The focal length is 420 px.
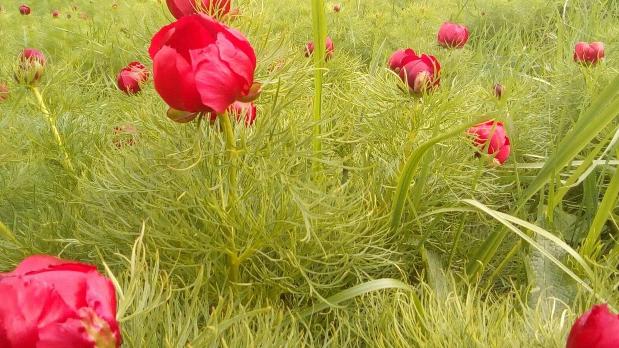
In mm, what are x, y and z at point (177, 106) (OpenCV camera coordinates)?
(-112, -58, 360)

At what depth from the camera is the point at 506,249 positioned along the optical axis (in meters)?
0.68

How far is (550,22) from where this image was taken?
1.55m

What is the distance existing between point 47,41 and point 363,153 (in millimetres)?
1646

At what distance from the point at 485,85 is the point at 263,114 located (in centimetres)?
78

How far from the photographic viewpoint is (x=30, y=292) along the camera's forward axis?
0.74 feet

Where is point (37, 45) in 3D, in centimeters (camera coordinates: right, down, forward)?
(-100, -48, 159)

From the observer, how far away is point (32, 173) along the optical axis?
0.73m

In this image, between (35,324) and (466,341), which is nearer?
(35,324)

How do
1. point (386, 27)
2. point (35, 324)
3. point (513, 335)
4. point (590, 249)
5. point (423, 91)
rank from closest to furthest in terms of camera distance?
point (35, 324)
point (513, 335)
point (590, 249)
point (423, 91)
point (386, 27)

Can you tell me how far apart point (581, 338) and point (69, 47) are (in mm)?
1843

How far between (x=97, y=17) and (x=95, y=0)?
0.68 metres

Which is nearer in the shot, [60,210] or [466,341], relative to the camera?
[466,341]

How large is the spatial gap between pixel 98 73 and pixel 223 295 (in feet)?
3.89

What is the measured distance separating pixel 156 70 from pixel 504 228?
18.4 inches

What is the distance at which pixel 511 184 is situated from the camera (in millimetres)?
652

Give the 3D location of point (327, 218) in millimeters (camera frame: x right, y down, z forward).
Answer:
(21, 51, 493)

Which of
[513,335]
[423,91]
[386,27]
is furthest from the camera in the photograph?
[386,27]

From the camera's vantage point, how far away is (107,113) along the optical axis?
0.94 m

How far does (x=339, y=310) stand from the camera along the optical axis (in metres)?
0.56

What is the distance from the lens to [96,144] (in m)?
0.77

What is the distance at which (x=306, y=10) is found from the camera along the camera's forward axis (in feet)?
6.05

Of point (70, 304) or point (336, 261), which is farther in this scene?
point (336, 261)
